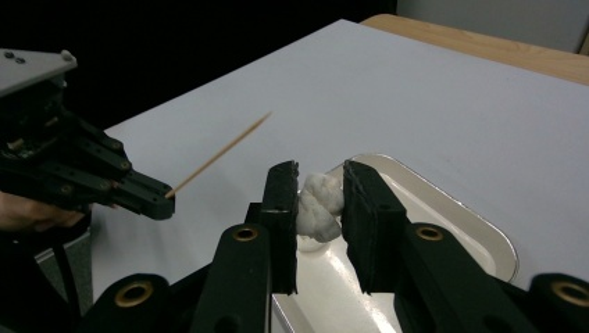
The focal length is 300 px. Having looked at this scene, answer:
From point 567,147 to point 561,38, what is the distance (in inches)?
34.86

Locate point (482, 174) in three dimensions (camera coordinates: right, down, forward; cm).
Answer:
(16.2, 0.7, 25.7)

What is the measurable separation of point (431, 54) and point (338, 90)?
0.465 feet

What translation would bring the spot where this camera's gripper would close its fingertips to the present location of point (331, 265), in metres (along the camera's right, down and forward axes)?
(0.019, 0.068, 0.115)

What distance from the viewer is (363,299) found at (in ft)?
0.671

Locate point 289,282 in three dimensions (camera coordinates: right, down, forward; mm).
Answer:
(-1, 30, 77)

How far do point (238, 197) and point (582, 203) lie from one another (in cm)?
28.0

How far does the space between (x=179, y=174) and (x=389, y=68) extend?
0.308 meters

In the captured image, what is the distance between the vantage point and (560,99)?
0.300m

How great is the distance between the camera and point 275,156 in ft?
1.109

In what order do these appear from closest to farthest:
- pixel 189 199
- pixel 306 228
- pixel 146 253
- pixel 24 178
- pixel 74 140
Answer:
pixel 306 228 → pixel 24 178 → pixel 74 140 → pixel 146 253 → pixel 189 199

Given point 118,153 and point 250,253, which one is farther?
point 118,153

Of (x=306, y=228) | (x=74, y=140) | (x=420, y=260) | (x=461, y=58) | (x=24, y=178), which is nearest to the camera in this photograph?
(x=420, y=260)

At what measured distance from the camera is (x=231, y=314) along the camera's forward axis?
48 millimetres

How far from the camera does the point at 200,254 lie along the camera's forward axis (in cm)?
26.5

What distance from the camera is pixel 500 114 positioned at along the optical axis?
0.993ft

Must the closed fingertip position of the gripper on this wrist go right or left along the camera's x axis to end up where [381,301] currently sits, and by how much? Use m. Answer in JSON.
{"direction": "right", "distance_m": 0.049}

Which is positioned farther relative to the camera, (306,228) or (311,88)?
(311,88)

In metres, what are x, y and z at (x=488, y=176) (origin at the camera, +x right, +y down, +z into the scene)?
(0.164, 0.009, 0.253)

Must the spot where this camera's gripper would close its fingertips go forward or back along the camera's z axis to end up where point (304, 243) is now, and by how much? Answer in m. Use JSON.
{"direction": "forward", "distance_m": 0.126}

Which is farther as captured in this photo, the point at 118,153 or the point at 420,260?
the point at 118,153

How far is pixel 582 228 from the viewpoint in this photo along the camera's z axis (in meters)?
0.207

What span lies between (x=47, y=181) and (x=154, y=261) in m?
0.111

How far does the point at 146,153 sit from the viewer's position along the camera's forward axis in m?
0.401

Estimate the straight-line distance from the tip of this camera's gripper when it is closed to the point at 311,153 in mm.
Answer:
217

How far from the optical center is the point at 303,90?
425 millimetres
